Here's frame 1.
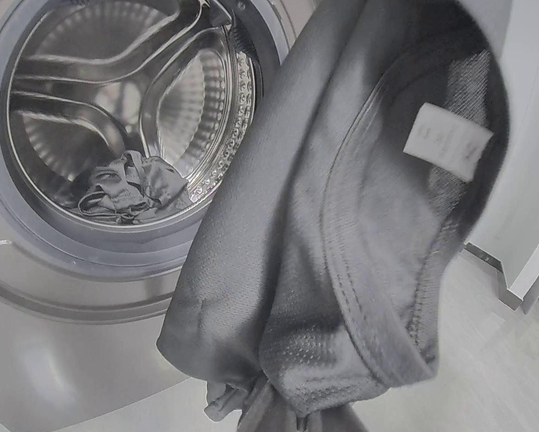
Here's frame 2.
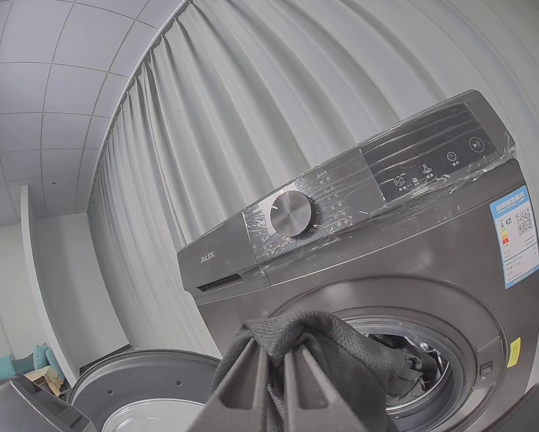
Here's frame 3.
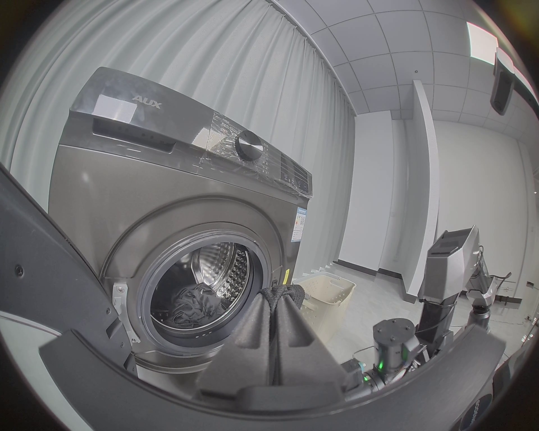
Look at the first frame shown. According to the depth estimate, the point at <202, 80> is 48.6 cm from the camera.
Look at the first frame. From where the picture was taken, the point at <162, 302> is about 28.9 cm away.
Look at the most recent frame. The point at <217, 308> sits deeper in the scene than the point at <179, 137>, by 23.2 cm.
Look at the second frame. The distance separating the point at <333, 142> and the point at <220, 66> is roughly 85.7 cm.
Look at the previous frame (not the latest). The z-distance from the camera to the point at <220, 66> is 96.9 cm.
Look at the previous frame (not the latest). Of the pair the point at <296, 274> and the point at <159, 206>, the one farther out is the point at <159, 206>.
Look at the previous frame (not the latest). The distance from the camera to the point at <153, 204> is 138.4 cm.
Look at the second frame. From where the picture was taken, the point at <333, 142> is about 69.1 cm away.
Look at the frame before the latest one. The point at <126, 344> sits 262.0 cm from the camera.
